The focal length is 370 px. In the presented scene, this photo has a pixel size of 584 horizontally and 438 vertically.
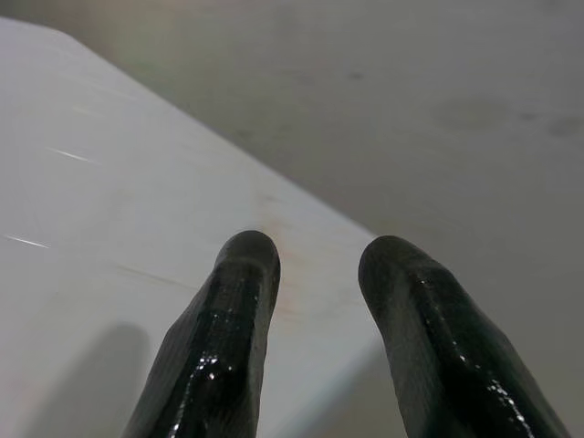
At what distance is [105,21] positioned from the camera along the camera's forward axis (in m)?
0.867

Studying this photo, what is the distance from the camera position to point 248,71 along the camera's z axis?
81.7cm

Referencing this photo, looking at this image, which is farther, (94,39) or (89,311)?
(94,39)

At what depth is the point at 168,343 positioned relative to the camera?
0.207 ft

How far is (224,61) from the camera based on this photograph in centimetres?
81.7

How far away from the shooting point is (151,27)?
2.721 ft

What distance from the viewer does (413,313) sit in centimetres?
7.1

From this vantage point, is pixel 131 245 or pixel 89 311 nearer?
pixel 89 311

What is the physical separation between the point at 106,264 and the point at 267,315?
141mm

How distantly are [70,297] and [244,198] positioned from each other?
0.167m

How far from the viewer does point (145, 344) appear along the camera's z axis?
15.3cm

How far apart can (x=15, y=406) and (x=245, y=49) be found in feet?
2.680

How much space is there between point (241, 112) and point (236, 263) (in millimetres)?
811

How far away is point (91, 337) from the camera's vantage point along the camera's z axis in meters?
0.148

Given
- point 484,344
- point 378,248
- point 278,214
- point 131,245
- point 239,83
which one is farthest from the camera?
point 239,83

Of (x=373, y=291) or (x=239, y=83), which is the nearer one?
(x=373, y=291)

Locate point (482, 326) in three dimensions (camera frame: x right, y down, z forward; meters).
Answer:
(0.032, 0.018, 0.064)

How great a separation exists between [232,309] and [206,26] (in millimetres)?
884

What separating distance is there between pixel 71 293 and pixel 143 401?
0.131m

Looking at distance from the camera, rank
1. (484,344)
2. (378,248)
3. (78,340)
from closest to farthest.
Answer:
(484,344) < (378,248) < (78,340)

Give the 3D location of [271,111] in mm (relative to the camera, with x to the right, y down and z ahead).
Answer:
(-55, -244, 826)

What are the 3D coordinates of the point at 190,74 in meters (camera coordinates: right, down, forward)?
(-0.239, -0.332, 0.832)

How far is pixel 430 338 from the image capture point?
0.065 meters
